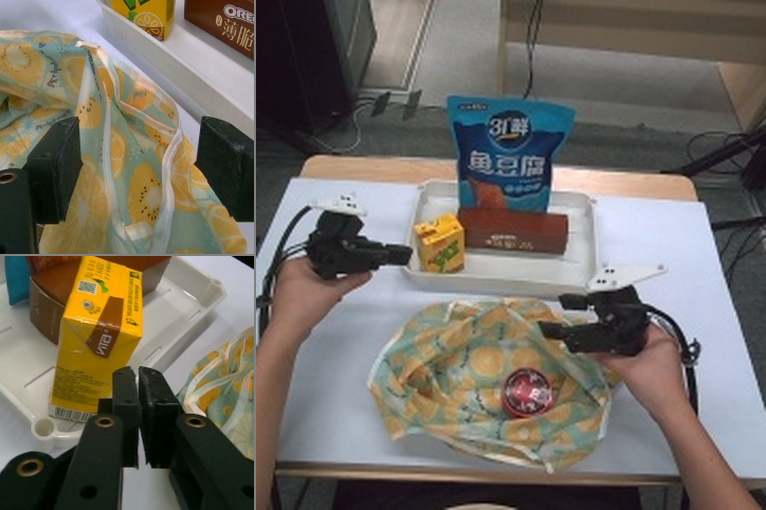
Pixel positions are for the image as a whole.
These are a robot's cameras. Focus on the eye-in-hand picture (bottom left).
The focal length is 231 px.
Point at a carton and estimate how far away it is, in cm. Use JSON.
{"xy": [99, 335], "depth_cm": 11.5}
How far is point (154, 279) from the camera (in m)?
0.303
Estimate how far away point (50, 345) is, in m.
0.232
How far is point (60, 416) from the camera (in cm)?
18.6
